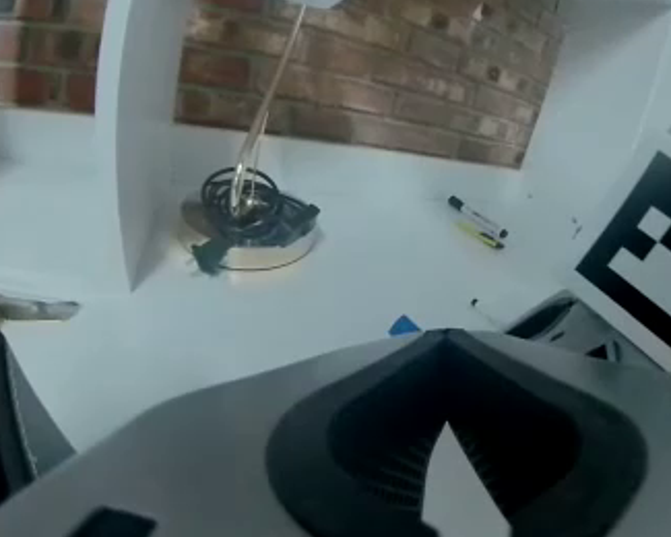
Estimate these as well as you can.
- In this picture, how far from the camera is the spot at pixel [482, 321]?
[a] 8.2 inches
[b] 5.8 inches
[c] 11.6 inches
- [c]
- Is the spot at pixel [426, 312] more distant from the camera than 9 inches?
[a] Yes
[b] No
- [a]
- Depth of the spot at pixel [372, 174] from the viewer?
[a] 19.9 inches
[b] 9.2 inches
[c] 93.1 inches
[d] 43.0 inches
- [a]
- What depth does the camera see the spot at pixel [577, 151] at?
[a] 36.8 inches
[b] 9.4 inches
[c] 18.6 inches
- [c]
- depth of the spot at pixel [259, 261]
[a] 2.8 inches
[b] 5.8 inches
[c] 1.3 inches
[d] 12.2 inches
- [d]
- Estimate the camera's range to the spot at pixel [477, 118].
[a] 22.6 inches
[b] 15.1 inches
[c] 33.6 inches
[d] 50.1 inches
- [a]
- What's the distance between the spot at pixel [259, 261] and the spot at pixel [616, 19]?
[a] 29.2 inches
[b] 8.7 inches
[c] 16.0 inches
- [a]
